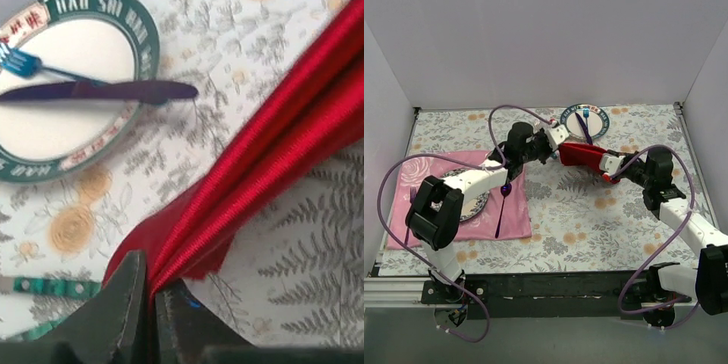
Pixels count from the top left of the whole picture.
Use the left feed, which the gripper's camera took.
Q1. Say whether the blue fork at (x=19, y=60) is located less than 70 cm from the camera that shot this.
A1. Yes

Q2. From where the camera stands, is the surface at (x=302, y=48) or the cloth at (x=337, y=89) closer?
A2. The cloth at (x=337, y=89)

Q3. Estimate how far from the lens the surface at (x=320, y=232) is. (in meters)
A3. Roughly 0.299 m

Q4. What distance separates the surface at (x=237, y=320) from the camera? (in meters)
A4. Roughly 0.291 m

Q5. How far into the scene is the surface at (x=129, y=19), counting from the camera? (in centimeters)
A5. Roughly 40.1 cm

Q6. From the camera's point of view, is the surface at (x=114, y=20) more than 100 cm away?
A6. No

